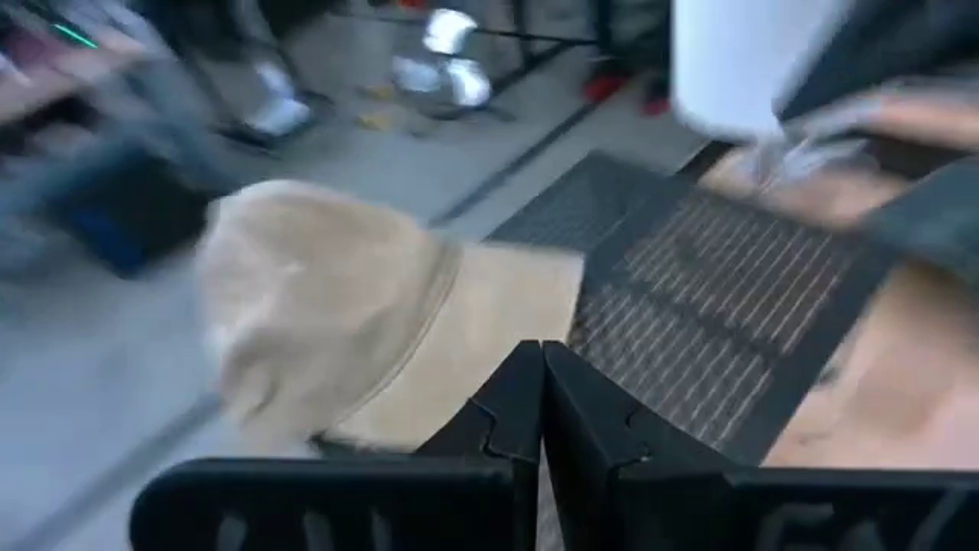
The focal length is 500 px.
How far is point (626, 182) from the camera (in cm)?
38.2
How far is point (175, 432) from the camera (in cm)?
163.3
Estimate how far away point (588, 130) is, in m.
2.297
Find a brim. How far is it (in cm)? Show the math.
Location: (511, 299)
Endpoints: (394, 446), (548, 251)
Size in pixels = √((548 − 394)² + (446 − 251)²) = 248 px
Physical size ≈ 15.1 cm
Distance = focal length × physical size ÷ size in pixels = 500 × 15.1 ÷ 248 = 30.4 cm
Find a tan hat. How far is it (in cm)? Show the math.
Location: (372, 314)
Endpoints: (344, 439), (404, 216)
Size in pixels = √((404 − 344)² + (439 − 216)²) = 231 px
Physical size ≈ 14.1 cm
Distance = focal length × physical size ÷ size in pixels = 500 × 14.1 ÷ 231 = 30.5 cm
